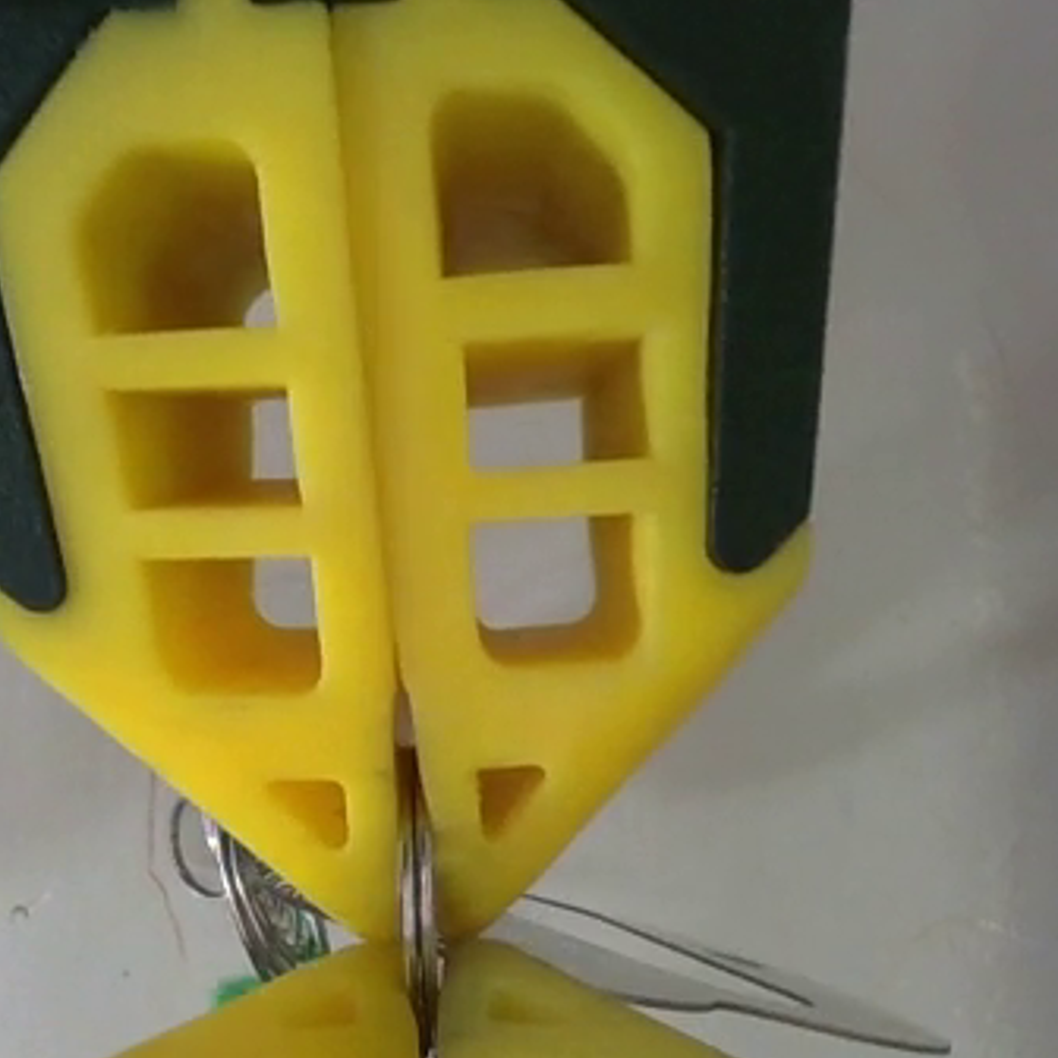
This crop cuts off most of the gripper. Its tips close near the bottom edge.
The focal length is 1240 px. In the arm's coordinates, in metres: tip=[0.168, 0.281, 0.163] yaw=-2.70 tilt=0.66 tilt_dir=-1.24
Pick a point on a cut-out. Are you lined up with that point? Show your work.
Cut-out: pixel (533, 196)
Where the gripper would land if it went straight down: (359, 881)
Error right in the image ~ 0.004 m
Error up in the image ~ 0.052 m
Image right, in the arm's axes = (cos(yaw), sin(yaw)) = (cos(-2.70), sin(-2.70)) = (-0.904, -0.427)
Image up, in the arm's axes = (-sin(yaw), cos(yaw)) = (0.427, -0.904)
Move = error right * image right + error up * image up = 0.004 * (-0.904, -0.427) + 0.052 * (0.427, -0.904) = (0.019, -0.049) m
Goal = tip + move = (0.168, 0.281) + (0.019, -0.049) = (0.187, 0.232) m
Distance to move = sqrt(0.019**2 + (-0.049)**2) = 0.053 m
Lined up (within 0.02 m)? 0.053 >= 0.02, so no
